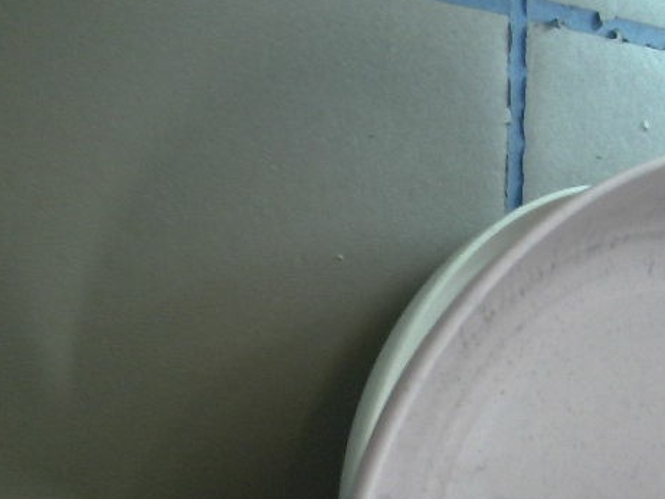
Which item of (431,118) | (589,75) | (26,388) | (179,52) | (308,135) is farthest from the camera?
(589,75)

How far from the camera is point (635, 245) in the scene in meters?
0.224

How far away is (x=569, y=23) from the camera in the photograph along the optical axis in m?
0.289

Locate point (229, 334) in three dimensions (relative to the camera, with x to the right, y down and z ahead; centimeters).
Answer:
(-3.2, 2.7, 20.9)

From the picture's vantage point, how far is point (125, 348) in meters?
0.192

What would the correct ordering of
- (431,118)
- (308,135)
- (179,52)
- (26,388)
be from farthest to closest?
1. (431,118)
2. (308,135)
3. (179,52)
4. (26,388)

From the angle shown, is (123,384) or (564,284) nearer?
(123,384)

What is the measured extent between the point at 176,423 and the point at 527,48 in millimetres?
198

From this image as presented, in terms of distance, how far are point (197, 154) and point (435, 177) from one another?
0.092 m

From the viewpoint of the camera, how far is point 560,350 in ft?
0.731

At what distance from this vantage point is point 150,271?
19.6 centimetres

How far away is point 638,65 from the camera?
0.311 meters

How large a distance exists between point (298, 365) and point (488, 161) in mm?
111

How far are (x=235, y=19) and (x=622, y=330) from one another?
0.533 ft

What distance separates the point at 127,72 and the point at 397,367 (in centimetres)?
12.0

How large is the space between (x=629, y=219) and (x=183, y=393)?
0.149 m

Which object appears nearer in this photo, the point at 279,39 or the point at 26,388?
the point at 26,388

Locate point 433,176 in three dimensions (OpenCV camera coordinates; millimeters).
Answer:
(37, -27, 251)

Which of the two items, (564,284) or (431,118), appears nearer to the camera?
(564,284)

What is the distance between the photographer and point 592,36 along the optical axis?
29.6 centimetres

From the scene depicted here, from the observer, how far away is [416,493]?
203 mm

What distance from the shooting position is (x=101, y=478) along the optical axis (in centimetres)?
18.7

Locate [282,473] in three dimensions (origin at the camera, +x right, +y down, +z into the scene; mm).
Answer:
(-16, 74, 217)
